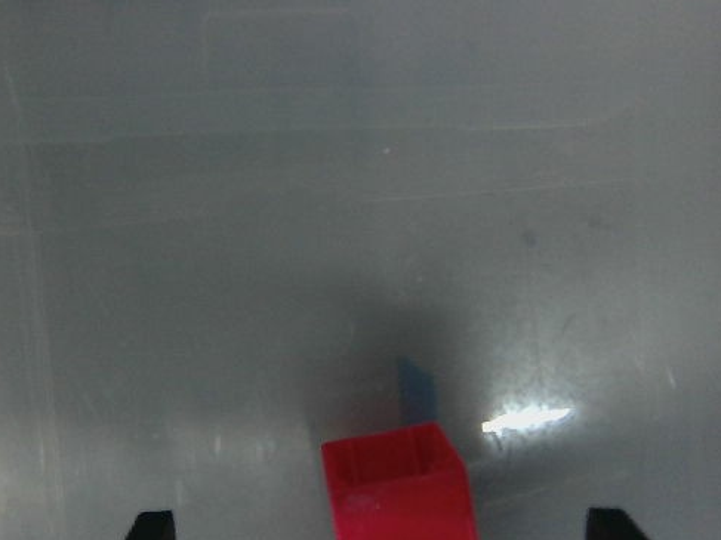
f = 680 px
- point x=215, y=169 depth: 6.9 in
- the red block near x=404, y=537 range from camera: 6.0 in
- point x=610, y=335 observed depth: 7.6 in
- depth at point x=96, y=539: 7.2 in
- point x=626, y=219 distance to camera: 7.5 in
